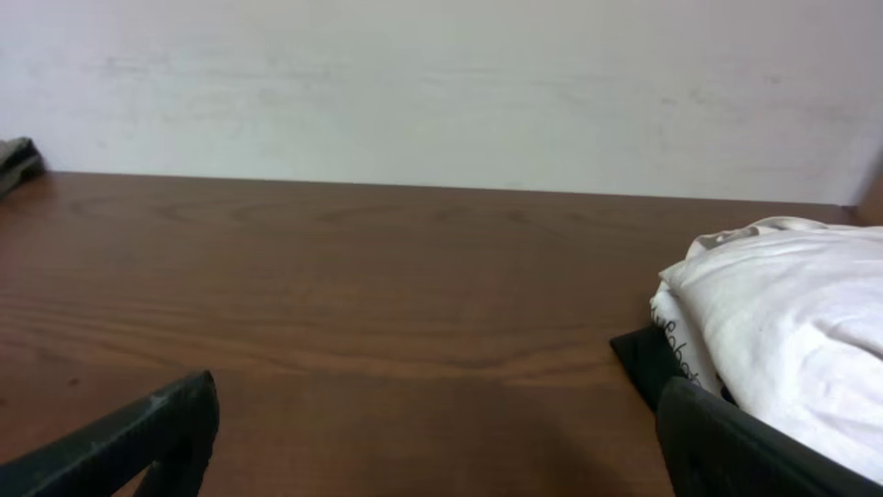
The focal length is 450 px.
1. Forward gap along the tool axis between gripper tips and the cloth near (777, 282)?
5.5 inches
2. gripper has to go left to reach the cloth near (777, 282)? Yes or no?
no
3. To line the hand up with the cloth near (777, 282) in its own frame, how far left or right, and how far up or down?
right by 7.2 inches / down by 1.8 inches
